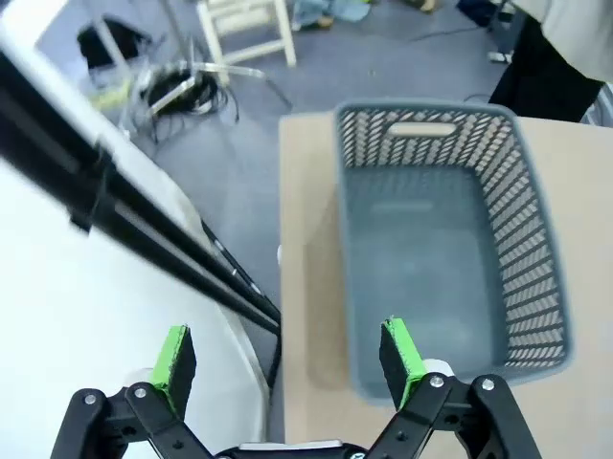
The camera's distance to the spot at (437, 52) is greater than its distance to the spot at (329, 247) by 1307mm.
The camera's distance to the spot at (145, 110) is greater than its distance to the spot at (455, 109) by 1299mm.
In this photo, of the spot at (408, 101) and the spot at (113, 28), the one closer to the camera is the spot at (408, 101).
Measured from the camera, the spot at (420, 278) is 405mm away.
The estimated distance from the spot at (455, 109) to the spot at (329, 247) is 226mm.
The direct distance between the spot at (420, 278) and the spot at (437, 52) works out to 1839mm.
